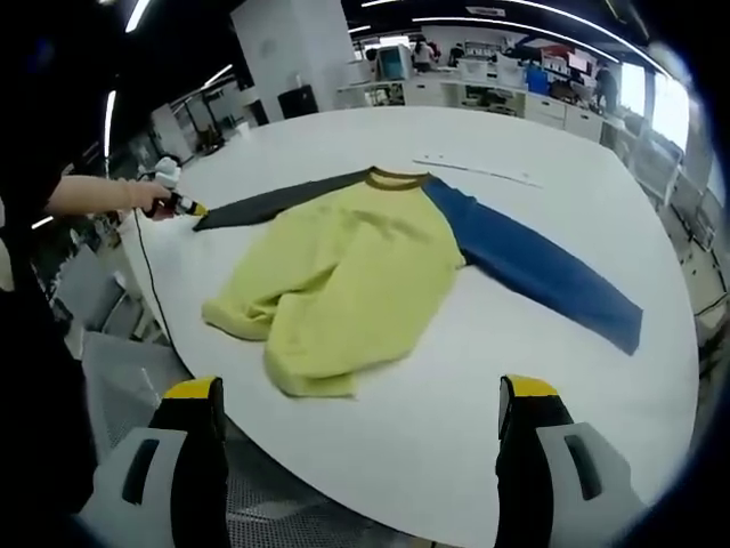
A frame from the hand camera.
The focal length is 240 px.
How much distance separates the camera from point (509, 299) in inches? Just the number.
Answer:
9.5
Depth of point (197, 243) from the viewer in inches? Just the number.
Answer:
18.8
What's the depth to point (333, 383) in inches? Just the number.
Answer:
8.8
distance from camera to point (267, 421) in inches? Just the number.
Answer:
8.2
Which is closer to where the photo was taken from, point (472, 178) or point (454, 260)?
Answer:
point (454, 260)
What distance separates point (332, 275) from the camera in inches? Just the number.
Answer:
11.5
